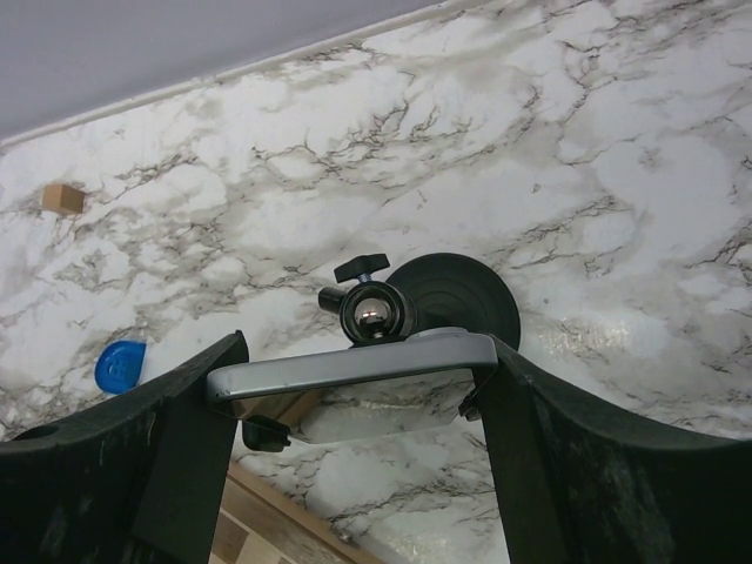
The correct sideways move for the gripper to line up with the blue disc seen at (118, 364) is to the left.
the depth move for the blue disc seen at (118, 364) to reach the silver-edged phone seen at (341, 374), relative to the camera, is closer
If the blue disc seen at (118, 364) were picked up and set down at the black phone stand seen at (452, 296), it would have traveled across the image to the right.
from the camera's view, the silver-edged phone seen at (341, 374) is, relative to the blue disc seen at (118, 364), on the right.
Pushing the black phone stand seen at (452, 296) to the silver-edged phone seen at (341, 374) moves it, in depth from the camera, closer
